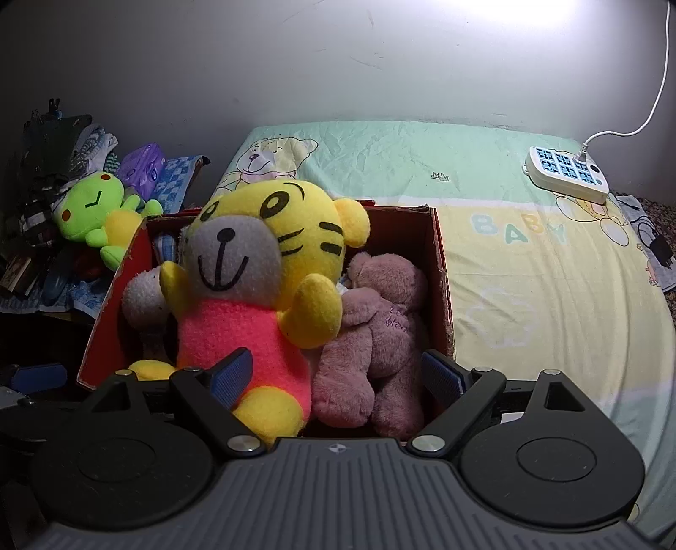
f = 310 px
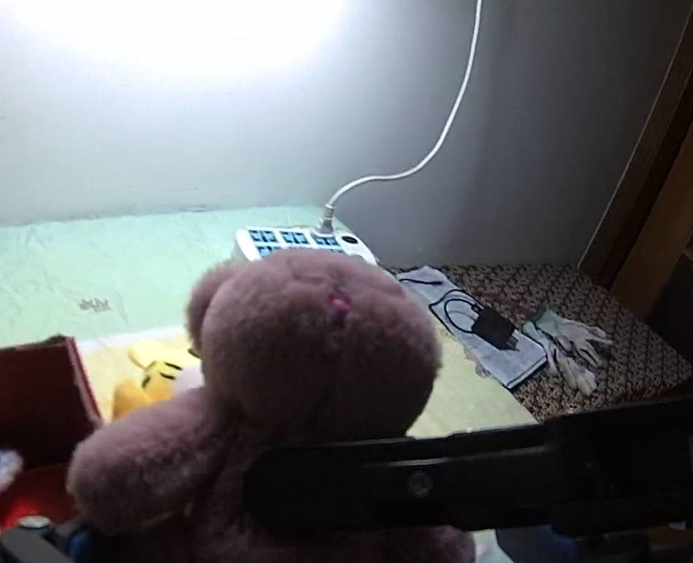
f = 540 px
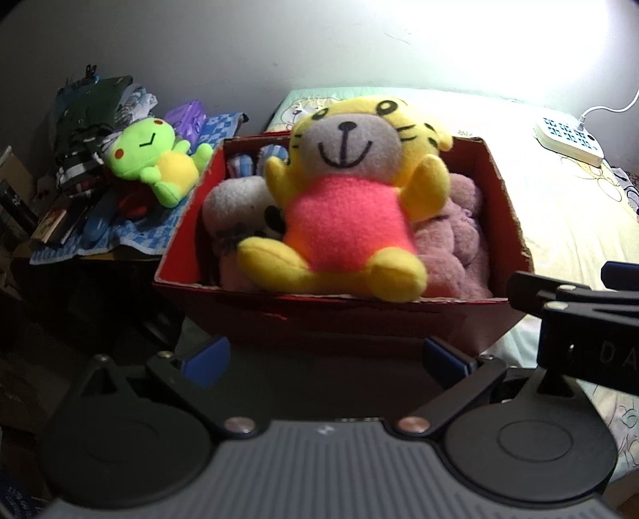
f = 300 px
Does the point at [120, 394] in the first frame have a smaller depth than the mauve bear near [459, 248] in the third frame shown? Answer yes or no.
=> yes
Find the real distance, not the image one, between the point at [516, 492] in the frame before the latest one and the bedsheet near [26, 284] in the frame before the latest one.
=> about 547 mm
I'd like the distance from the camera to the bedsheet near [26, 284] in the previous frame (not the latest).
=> about 491 mm
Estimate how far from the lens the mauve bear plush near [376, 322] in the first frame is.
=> about 228 mm
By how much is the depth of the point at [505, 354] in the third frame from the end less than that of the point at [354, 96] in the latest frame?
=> 276 mm
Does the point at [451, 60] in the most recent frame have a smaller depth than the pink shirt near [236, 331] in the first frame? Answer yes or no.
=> no
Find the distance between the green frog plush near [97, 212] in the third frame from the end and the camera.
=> about 376 mm
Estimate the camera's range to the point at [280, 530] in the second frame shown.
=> about 99 mm
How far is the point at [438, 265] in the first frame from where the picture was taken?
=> about 220 mm
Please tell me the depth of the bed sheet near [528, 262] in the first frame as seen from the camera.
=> about 365 mm
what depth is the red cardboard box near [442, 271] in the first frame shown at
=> about 215 mm
